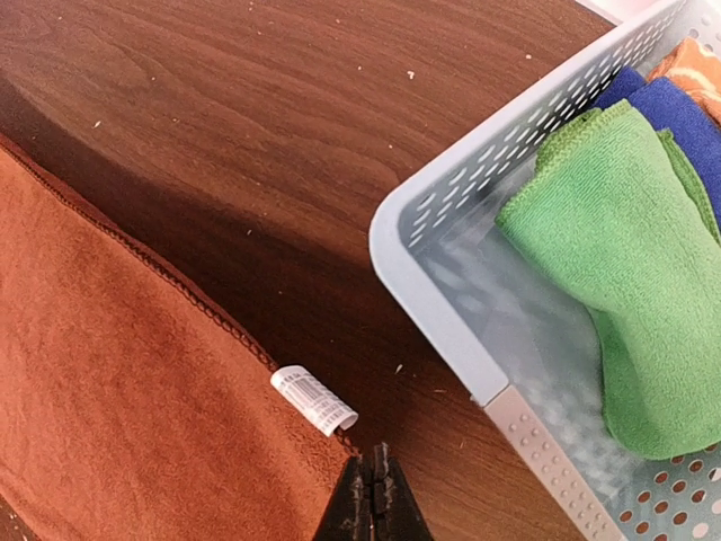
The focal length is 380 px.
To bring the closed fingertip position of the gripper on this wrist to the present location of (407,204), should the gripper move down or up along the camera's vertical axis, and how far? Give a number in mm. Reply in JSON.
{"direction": "up", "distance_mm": 73}

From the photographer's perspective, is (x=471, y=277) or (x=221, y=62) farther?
(x=221, y=62)

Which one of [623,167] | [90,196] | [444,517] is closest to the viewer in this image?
[623,167]

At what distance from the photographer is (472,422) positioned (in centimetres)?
18.0

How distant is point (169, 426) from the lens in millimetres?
182

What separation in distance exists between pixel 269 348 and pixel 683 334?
0.193m

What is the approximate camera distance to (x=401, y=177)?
204 millimetres

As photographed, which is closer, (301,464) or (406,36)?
(301,464)

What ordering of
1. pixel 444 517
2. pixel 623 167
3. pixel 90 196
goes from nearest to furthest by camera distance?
pixel 623 167 < pixel 444 517 < pixel 90 196

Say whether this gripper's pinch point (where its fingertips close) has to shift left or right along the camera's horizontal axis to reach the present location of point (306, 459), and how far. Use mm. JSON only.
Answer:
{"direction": "left", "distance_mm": 32}

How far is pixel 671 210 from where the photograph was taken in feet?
0.393

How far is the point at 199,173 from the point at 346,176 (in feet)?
0.290

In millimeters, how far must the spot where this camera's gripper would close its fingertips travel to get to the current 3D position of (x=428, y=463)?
101

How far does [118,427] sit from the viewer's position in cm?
18.2

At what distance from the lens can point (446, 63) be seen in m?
0.217

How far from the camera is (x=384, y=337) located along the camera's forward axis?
189 millimetres

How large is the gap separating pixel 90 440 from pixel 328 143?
237 mm

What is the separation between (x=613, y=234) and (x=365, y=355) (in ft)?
0.417

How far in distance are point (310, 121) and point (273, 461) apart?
0.625 ft

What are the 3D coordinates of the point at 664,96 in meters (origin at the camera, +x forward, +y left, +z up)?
(0.140, -0.153, 0.088)

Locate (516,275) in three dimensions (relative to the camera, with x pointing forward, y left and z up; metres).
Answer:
(0.191, -0.079, -0.004)

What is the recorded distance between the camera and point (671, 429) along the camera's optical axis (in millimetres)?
122

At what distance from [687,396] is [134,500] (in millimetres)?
296

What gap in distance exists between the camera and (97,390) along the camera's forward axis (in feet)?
0.610

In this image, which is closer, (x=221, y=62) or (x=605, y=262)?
(x=605, y=262)

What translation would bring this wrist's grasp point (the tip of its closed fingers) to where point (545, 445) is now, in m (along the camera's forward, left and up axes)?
(0.004, -0.052, 0.002)

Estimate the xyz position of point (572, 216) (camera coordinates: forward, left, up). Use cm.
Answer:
(13.0, -7.8, 1.9)
